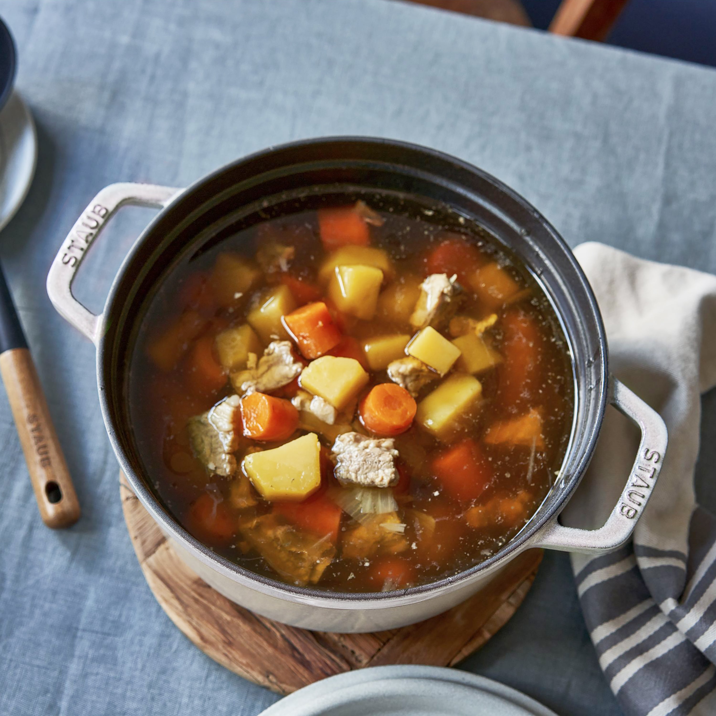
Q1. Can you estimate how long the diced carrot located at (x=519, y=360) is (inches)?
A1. Roughly 1.9 in.

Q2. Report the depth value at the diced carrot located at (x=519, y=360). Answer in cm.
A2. Roughly 55.7 cm.

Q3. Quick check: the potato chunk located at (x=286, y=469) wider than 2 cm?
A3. Yep.

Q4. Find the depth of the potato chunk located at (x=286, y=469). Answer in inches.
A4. Roughly 20.4 in.

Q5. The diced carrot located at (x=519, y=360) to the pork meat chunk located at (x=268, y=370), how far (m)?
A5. Roughly 0.124 m.

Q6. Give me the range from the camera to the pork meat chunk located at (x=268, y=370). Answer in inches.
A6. Roughly 21.3 in.

